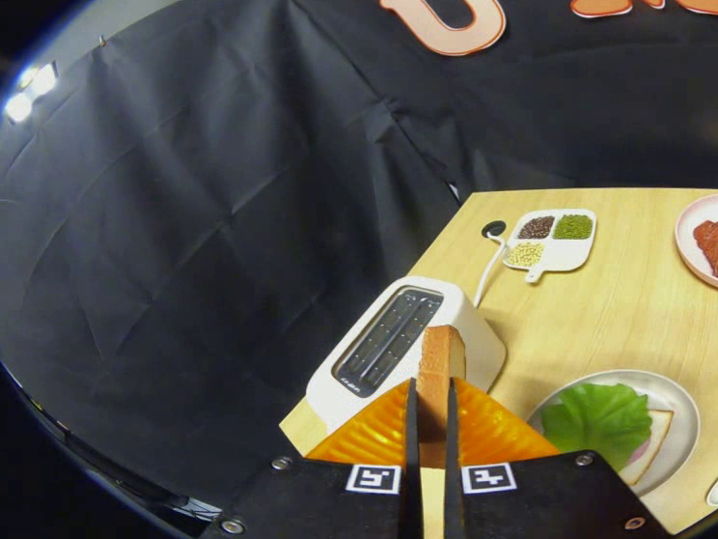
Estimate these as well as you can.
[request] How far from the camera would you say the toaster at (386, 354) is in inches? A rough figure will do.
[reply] 12 inches
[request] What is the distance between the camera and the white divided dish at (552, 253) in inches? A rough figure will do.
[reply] 17 inches
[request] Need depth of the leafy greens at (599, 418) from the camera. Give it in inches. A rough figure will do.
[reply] 8 inches
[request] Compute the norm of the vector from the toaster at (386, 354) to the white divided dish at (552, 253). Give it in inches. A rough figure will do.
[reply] 13 inches
